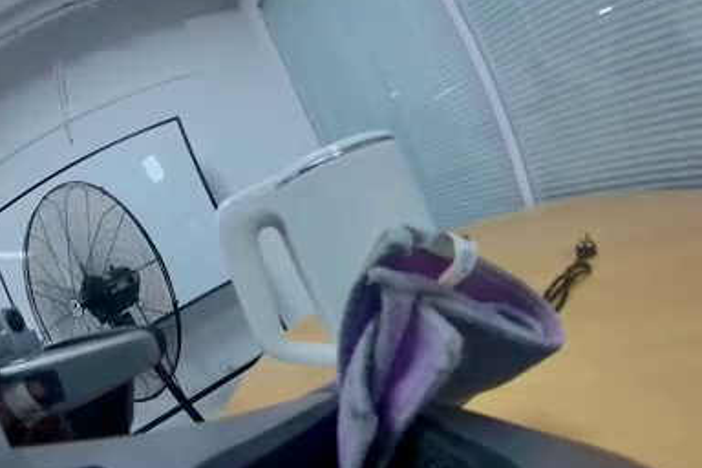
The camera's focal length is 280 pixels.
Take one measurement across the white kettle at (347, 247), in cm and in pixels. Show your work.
Real span ≈ 17.6 cm
Edges: (240, 301), (426, 208)
Apparent span = √((426 - 240)² + (301 - 208)²) = 208 px
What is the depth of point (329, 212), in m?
0.210
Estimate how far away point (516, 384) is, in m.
0.254
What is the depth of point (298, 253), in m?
0.222
